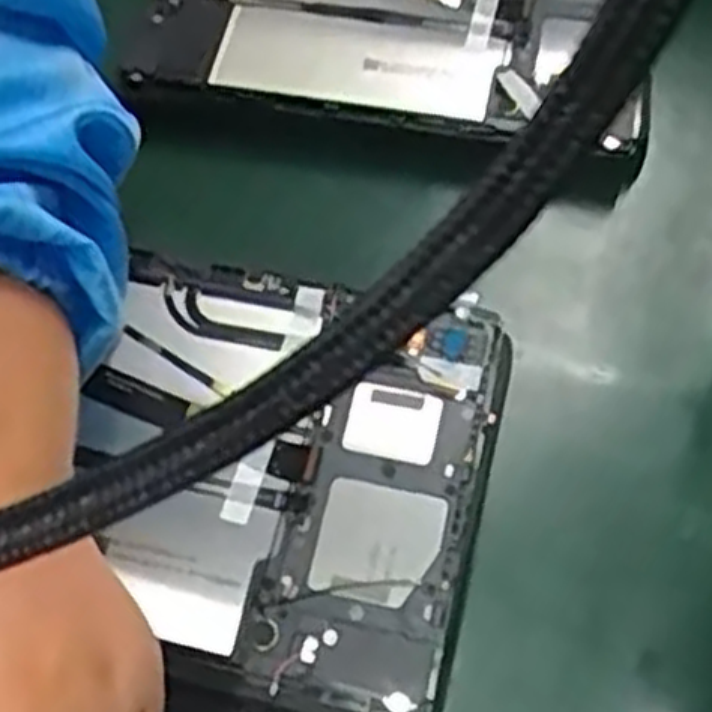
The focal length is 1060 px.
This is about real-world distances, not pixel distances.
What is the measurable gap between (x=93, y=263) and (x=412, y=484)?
13.6cm

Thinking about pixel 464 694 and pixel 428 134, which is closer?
pixel 464 694

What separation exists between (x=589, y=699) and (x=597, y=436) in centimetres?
9.9

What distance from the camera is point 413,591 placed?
35.0 centimetres

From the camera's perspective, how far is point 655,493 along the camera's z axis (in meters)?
0.41

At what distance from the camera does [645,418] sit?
0.42 m

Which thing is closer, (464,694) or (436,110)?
(464,694)

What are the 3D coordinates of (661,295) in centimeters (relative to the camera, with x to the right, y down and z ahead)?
(12.8, -2.6, 45.4)

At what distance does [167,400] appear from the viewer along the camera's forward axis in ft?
1.27

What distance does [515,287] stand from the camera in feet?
1.50

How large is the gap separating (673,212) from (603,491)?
13.1 cm

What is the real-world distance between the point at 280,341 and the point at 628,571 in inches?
6.23

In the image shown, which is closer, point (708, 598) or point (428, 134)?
point (708, 598)

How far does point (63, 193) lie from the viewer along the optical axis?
0.30 metres

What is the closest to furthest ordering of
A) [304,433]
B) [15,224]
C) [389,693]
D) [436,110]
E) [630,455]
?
[15,224] → [389,693] → [304,433] → [630,455] → [436,110]

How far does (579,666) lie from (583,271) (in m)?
0.16

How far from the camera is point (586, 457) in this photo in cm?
42.3

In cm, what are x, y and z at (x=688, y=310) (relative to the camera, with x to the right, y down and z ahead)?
(13.7, -1.9, 44.8)

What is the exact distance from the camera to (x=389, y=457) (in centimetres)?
37.6

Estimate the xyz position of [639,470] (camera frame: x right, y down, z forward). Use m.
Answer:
(0.109, 0.044, 0.417)

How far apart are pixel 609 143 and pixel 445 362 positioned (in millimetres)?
140

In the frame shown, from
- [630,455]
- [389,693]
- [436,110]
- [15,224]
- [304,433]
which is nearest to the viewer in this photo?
[15,224]

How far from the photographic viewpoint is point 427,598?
13.76 inches
